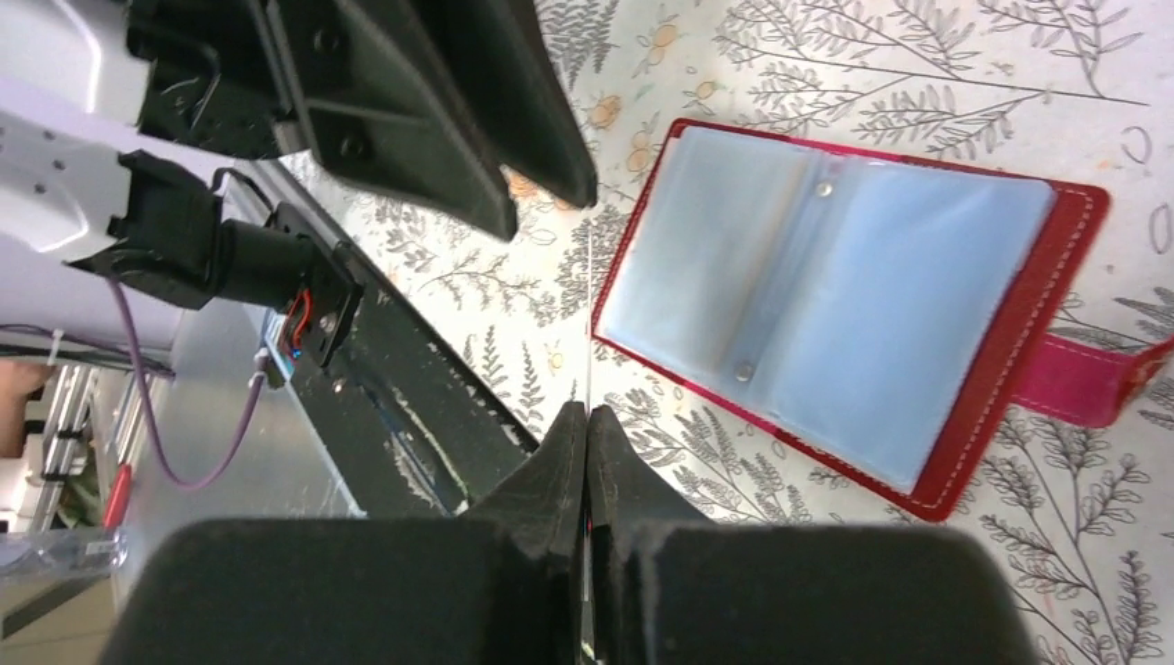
The span of the card holder at x=817, y=277 from edge to edge is 101 mm.
The distance from the camera to the card holder at x=817, y=277 is 207 mm.
From where the picture was taken, the red strap at x=1081, y=381 is about 158 mm away.
